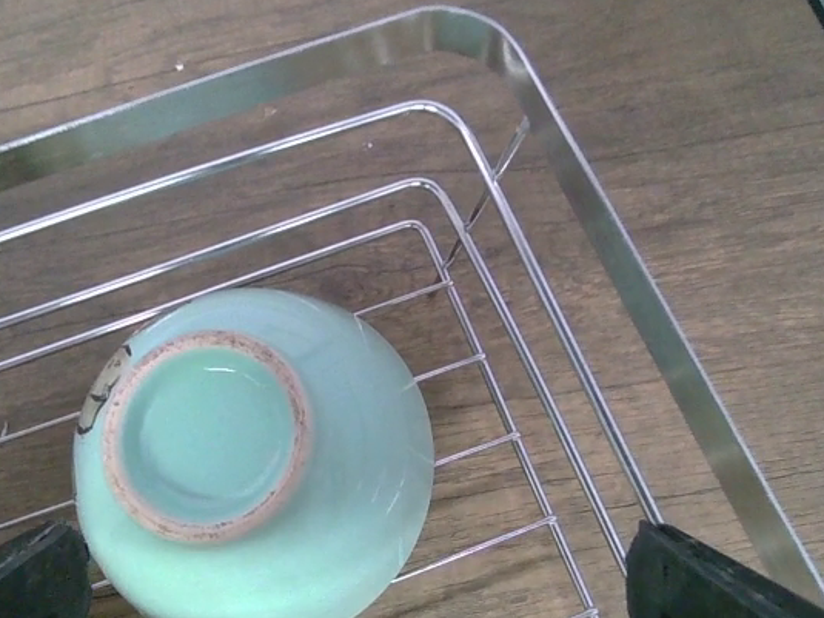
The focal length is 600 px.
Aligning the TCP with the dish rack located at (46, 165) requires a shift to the left.
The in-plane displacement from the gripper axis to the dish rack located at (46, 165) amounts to 3.2 inches to the left and 1.9 inches up.
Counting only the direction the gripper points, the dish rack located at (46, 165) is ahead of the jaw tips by 3.4 inches.
